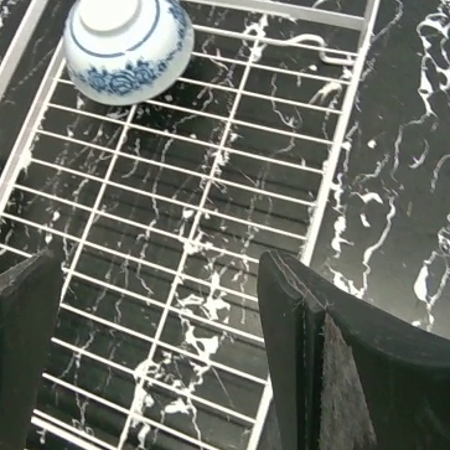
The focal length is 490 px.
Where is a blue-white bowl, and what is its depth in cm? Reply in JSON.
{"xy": [128, 35], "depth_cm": 37.9}
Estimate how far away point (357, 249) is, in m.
0.388
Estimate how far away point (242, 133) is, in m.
0.438
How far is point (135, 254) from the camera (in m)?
0.424
